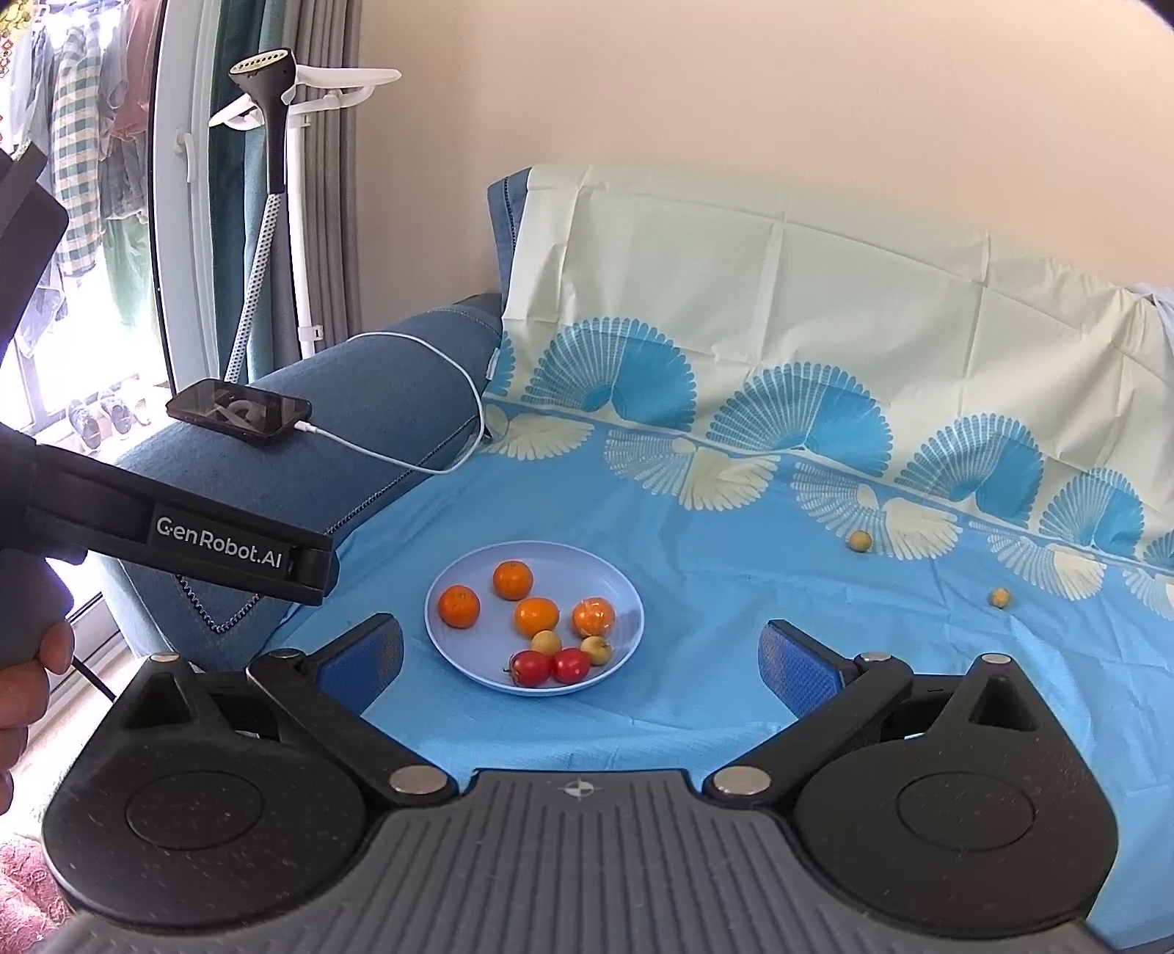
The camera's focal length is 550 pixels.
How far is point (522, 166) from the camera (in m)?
0.875
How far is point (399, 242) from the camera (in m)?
1.034
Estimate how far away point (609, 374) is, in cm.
79.9
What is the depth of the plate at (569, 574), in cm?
48.9
